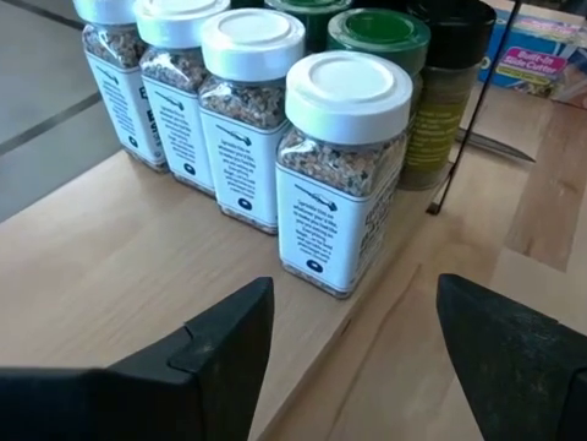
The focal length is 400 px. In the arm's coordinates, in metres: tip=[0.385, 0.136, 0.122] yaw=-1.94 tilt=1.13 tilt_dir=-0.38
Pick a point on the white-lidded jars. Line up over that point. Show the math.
White-lidded jars: at (344, 172)
Going straight down, the gripper lands at: (329, 437)
Gap right in the image ~ 0.000 m
Gap up in the image ~ 0.055 m
Image right, in the arm's axes = (cos(yaw), sin(yaw)) = (cos(-1.94), sin(-1.94)) = (-0.361, -0.933)
Image up, in the arm's axes = (-sin(yaw), cos(yaw)) = (0.933, -0.361)
Move = gap right * image right + gap up * image up = 0.000 * (-0.361, -0.933) + 0.055 * (0.933, -0.361) = (0.051, -0.020) m
New position = tip + move = (0.385, 0.136) + (0.051, -0.020) = (0.436, 0.116) m
Length of the move = sqrt(0.051**2 + (-0.020)**2) = 0.055 m
Lined up before the move (within 0.02 m)? 0.055 >= 0.02, so no
